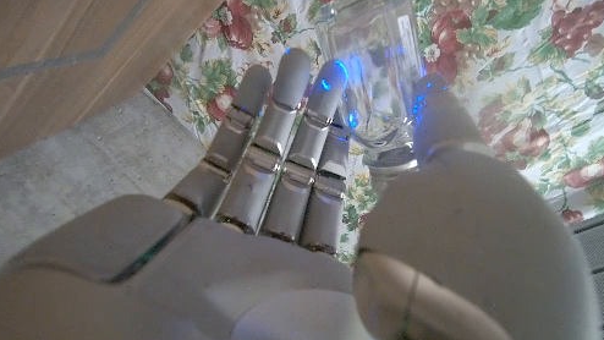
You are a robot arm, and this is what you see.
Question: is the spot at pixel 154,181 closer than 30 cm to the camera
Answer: no

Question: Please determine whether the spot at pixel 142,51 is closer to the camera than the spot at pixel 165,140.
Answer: yes

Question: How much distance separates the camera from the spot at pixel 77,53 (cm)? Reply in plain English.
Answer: Measured from the camera, the spot at pixel 77,53 is 31.9 cm away.

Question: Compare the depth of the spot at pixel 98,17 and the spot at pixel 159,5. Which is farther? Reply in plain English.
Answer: Ranking the spot at pixel 98,17 and the spot at pixel 159,5 by depth, the farther comes out as the spot at pixel 159,5.

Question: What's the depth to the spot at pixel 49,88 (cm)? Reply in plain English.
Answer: From the viewpoint of this photo, the spot at pixel 49,88 is 34.2 cm away.

